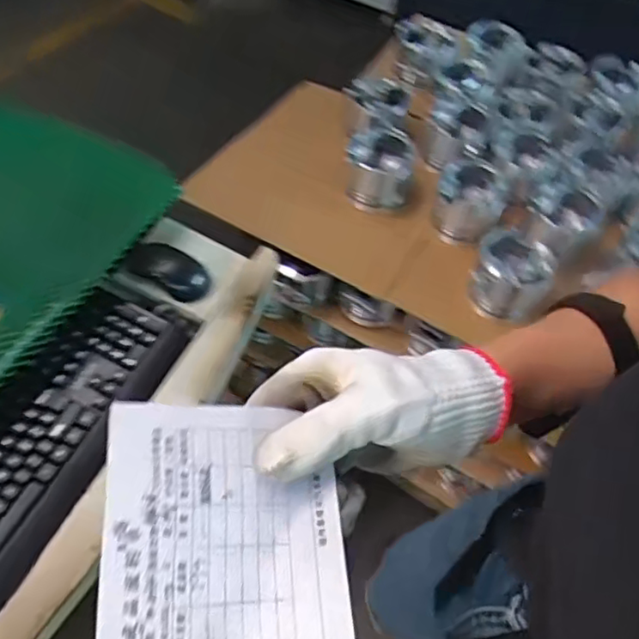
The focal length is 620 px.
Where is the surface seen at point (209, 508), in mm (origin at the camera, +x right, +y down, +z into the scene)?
(-46, 79, 257)

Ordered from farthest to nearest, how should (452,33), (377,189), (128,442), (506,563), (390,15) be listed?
(390,15)
(452,33)
(377,189)
(506,563)
(128,442)

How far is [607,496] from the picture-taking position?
0.253 metres

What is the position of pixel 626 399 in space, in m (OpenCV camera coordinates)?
(0.138, 0.036, 0.276)

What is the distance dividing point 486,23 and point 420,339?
0.742 metres

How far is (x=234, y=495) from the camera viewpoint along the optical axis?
0.263 m

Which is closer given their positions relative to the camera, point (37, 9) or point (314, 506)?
point (314, 506)

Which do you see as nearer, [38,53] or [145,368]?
[145,368]

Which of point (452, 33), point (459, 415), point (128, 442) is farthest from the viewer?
point (452, 33)

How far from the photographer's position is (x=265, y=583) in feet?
0.838

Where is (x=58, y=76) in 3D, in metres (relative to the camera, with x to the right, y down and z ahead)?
(-0.696, -0.647, 1.643)

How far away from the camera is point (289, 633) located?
0.248 metres

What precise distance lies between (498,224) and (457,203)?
0.074 metres

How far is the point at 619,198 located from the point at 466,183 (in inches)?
10.53

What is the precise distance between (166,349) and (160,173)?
0.857ft

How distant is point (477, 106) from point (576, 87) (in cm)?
21.9

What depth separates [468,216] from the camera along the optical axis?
99.2cm

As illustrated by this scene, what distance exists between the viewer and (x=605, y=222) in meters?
1.014

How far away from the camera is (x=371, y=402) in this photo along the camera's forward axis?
0.276 meters

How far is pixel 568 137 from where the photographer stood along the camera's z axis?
1.141 metres

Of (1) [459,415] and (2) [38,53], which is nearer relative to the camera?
(1) [459,415]

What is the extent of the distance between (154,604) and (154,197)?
2.404ft

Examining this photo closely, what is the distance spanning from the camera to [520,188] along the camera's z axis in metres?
1.080
